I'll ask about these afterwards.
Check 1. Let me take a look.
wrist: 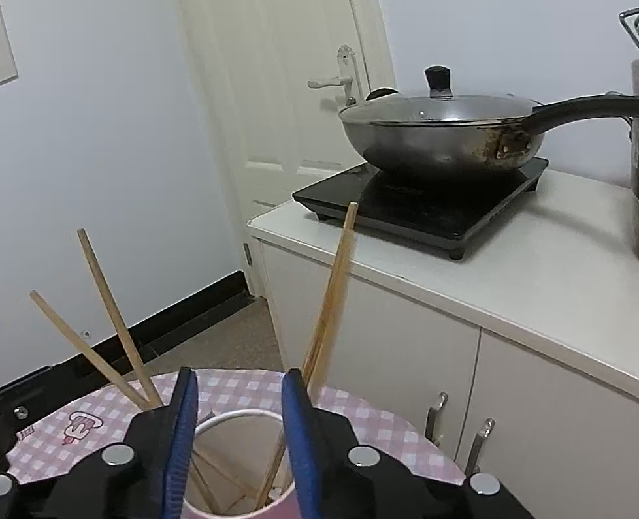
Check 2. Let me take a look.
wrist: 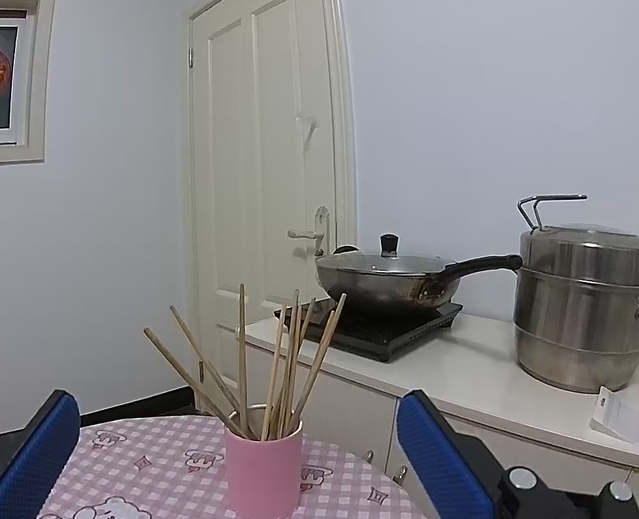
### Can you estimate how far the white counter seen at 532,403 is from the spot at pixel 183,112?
Looks like 181.4cm.

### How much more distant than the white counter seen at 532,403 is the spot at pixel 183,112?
My estimate is 126.5cm.

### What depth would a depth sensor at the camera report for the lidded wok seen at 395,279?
It's roughly 71.2cm from the lens.

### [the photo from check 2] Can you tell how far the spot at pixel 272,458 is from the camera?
Looks like 34.9cm.

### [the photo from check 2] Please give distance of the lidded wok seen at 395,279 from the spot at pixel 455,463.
The distance is about 63.6cm.

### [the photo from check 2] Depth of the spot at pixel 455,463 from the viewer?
8.5cm from the camera.

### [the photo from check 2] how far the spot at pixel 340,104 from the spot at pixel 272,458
It comes to 106.1cm.

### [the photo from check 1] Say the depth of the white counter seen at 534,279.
Looks like 38.2cm.

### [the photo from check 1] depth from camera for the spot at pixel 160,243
160.0cm.

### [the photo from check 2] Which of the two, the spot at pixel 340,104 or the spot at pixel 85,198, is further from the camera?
Looks like the spot at pixel 85,198.

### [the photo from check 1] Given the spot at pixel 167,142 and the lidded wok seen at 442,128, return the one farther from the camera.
The spot at pixel 167,142 lies farther out.

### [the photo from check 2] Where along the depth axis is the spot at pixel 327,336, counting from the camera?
About 40.0cm.

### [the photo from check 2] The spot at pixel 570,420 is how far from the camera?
43.4cm or so.

